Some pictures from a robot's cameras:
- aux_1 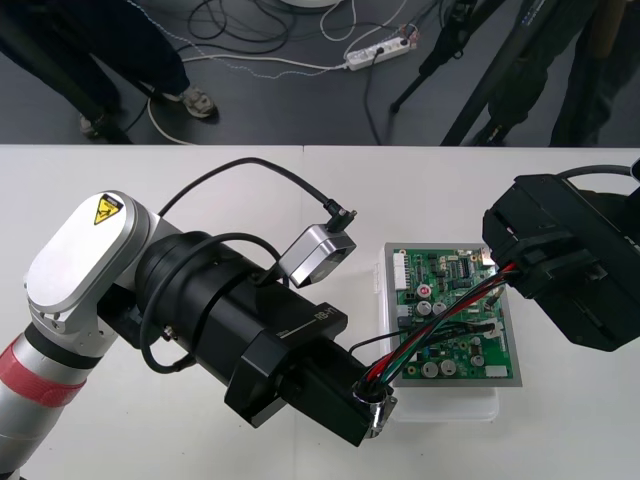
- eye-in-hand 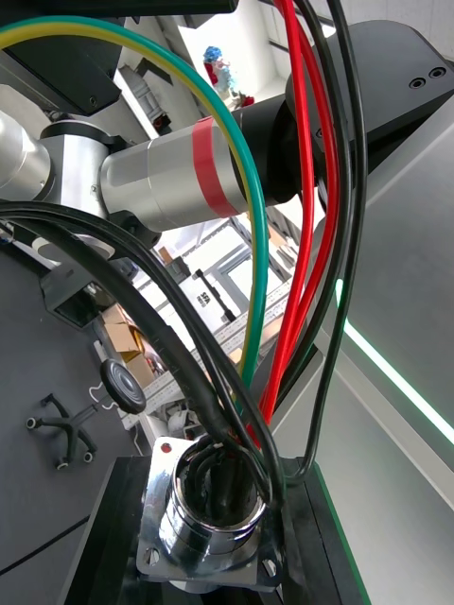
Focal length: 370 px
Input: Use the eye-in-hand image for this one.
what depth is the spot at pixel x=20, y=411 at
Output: about 1.812 m
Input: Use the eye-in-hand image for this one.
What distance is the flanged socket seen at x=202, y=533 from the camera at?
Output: about 0.085 m
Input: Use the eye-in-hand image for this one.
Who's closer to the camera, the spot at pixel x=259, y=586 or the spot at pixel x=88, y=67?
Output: the spot at pixel x=259, y=586
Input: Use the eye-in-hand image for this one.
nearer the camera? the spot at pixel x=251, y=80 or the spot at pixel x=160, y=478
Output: the spot at pixel x=160, y=478
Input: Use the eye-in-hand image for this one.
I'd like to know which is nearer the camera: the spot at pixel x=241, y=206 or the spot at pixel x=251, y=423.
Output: the spot at pixel x=251, y=423
